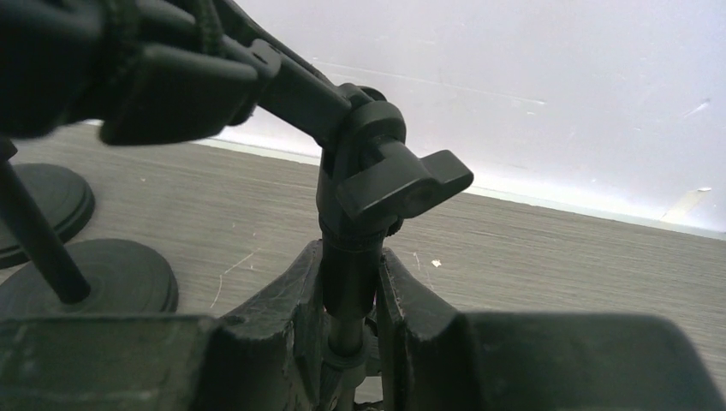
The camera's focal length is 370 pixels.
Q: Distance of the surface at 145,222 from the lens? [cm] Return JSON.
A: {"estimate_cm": 31.2}
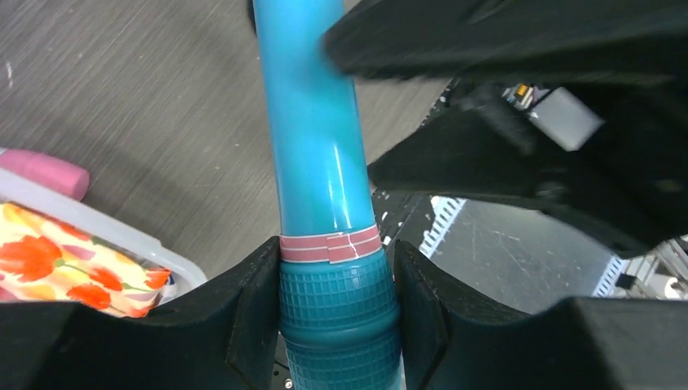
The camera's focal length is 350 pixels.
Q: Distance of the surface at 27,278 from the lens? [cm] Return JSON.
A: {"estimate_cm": 28.2}
